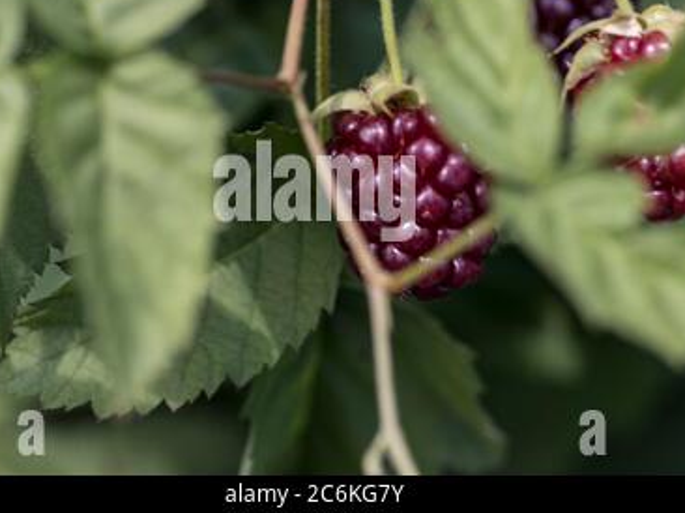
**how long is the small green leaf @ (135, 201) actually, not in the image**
3 centimetres

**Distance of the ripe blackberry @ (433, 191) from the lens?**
35 centimetres

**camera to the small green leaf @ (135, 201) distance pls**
28 centimetres

